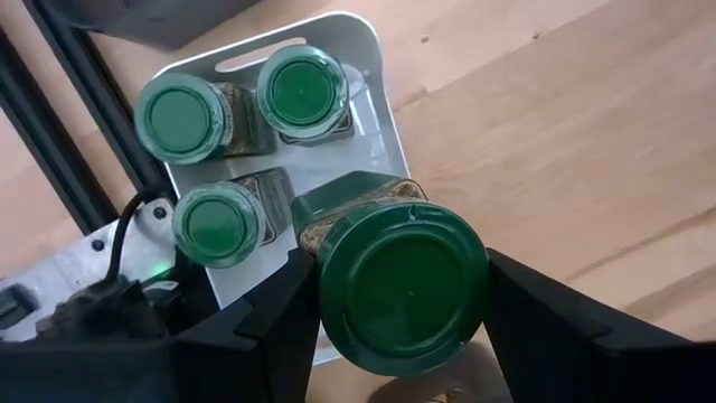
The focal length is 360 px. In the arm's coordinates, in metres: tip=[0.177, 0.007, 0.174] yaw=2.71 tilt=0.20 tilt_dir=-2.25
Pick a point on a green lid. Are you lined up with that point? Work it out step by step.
Green lid: pixel (404, 284)
Spot straight below the gripper: (394, 268)
Offset right in the picture ~ 0.000 m
Offset up in the picture ~ 0.003 m
Picture right, in the arm's axes = (cos(yaw), sin(yaw)) = (cos(2.71), sin(2.71)) = (-0.908, 0.418)
Picture up, in the arm's axes = (-sin(yaw), cos(yaw)) = (-0.418, -0.908)
Move = offset right * picture right + offset up * picture up = 0.000 * (-0.908, 0.418) + 0.003 * (-0.418, -0.908) = (-0.001, -0.003) m
Goal = tip + move = (0.177, 0.007) + (-0.001, -0.003) = (0.176, 0.004) m
Distance to move = sqrt((-0.001)**2 + (-0.003)**2) = 0.003 m
Lined up (within 0.02 m)? 0.003 < 0.02, so yes
